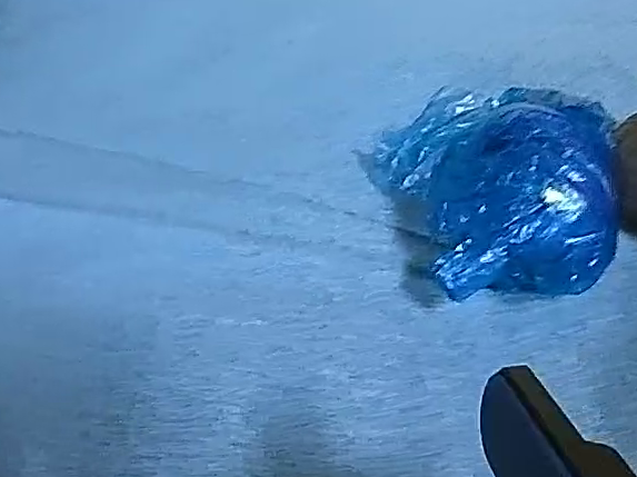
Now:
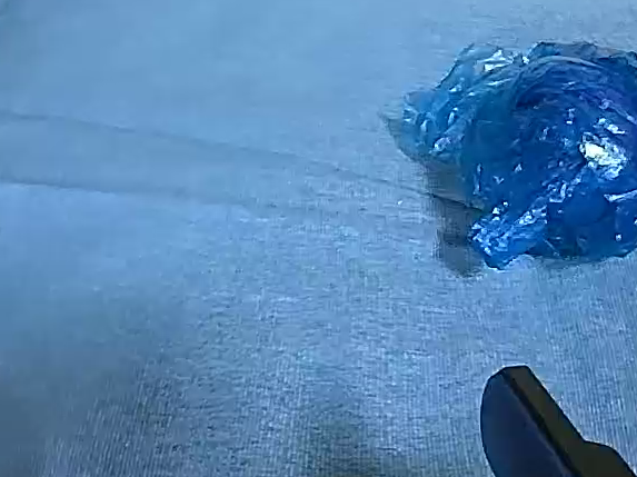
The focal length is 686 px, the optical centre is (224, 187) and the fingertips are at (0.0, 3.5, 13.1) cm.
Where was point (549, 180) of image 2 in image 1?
[510, 222]
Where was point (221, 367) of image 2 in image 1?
[194, 385]
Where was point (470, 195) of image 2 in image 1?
[435, 230]
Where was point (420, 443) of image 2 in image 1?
[378, 461]
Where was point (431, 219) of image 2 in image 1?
[397, 251]
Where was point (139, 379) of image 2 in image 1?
[115, 393]
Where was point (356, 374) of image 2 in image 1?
[320, 395]
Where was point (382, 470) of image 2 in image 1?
out of view
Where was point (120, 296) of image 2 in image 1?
[98, 313]
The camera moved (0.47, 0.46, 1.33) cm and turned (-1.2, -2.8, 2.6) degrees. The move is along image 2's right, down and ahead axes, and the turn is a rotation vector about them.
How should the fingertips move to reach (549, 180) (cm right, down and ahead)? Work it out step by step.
Match in image 1: (510, 222)
Lens distortion: too large to triangulate
Depth ≈ 19.7 cm
Right of the camera ≈ 10.1 cm
Down from the camera ≈ -0.2 cm
From the fingertips = (right, down, depth) - fingertips = (10.1, -0.2, 19.7) - (0.0, 3.5, 13.1) = (10.1, -3.7, 6.6) cm
Between the fingers? no
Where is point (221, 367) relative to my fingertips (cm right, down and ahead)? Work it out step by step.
Match in image 1: (194, 385)
Lens distortion: small
With the camera's turn undone = (194, 385) rotated by (1.2, 2.8, -2.6) degrees = (236, 370)
Disparity in x = 236 - 221 = 15 px
Pixels from centre = 236 - 224 = 12 px
Depth = (focal length × move right - pixels from centre × move ahead) / disparity = (686 × 0.47 - 12 × 1.33) / 15 = (322.42 - 15.96) / 15 = 306.46 / 15 = 20.4 cm
Right of the camera = (x - centre x) × depth / focal length = (221 - 224) × 20.4 / 686 = -0.1 cm
Down from the camera = (y - centre y) × depth / focal length = (367 - 187) × 20.4 / 686 = 5.4 cm
From the fingertips = (right, down, depth) - fingertips = (-0.1, 5.4, 20.4) - (0.0, 3.5, 13.1) = (-0.1, 1.9, 7.3) cm
Between the fingers? no
